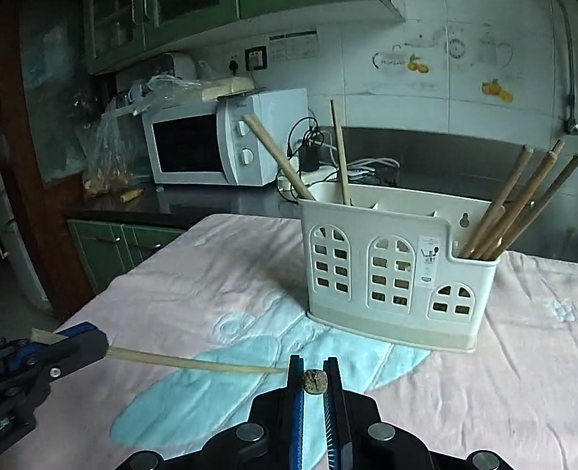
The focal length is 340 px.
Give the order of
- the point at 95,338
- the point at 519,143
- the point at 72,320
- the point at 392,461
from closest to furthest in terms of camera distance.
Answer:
the point at 392,461 → the point at 95,338 → the point at 72,320 → the point at 519,143

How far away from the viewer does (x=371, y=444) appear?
68 millimetres

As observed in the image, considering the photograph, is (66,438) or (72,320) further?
(72,320)

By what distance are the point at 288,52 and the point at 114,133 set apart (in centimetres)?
67.6

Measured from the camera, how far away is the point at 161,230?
86.4cm

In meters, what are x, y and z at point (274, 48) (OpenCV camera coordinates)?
(-0.059, -0.651, 1.058)

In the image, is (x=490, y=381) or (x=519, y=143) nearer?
(x=490, y=381)

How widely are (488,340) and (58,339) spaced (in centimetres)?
38.2

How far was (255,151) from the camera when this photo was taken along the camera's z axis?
843 millimetres

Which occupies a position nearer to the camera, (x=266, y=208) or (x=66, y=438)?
(x=66, y=438)

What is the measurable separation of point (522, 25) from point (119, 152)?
1373 mm

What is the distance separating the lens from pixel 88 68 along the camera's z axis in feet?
3.45

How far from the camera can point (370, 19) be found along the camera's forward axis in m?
0.85

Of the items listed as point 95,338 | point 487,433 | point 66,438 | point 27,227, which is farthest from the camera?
point 27,227

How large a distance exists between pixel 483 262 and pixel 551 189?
0.311 ft

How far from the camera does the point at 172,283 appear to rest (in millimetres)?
478

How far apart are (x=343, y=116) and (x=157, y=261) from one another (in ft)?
2.57

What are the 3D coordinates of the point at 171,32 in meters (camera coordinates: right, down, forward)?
(-0.354, -0.615, 0.847)

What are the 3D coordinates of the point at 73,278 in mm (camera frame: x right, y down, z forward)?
(-882, 147, 1181)

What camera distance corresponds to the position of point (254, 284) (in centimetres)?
45.6

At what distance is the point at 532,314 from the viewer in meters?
0.33

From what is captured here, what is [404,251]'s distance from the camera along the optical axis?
0.29m

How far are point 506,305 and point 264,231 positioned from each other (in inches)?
16.33
